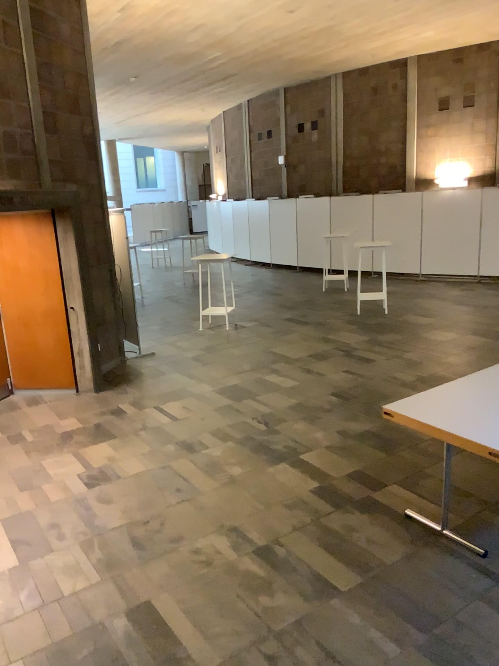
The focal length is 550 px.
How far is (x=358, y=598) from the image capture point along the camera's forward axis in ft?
9.48

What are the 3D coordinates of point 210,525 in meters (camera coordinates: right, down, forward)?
(-0.25, 1.30, 3.58)

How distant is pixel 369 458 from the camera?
434cm

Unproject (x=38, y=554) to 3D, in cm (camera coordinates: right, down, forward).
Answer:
(-128, 140, 337)

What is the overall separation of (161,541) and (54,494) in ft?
3.54

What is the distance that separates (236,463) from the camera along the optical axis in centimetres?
441

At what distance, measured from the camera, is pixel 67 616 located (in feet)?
9.42

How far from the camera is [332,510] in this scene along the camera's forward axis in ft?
12.1

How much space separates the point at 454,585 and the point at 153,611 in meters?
1.61

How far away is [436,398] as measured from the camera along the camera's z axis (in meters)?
3.60

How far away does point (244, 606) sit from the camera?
9.48ft

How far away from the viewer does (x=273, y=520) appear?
3.61 m

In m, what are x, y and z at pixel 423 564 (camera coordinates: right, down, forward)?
(0.99, 1.35, 3.12)

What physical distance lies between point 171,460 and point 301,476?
109 cm

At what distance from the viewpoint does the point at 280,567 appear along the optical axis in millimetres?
3162
